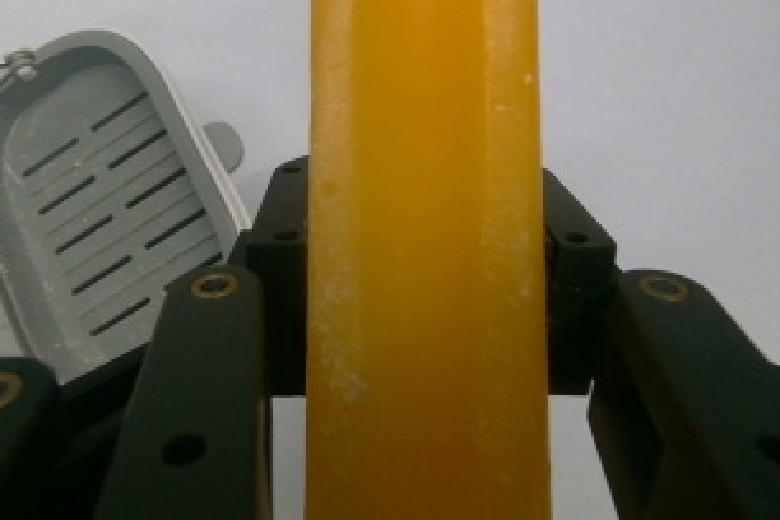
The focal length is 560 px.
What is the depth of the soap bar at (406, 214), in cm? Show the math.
True size: about 3.2 cm
Edge pixels: (309, 214), (539, 214)
Size in the image = 539 - 309 = 230 px
Distance = focal length * true size / size in the image = 560 * 3.2 / 230 = 7.8 cm
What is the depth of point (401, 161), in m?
0.075
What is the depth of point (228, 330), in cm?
6.9
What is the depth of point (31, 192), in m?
0.198
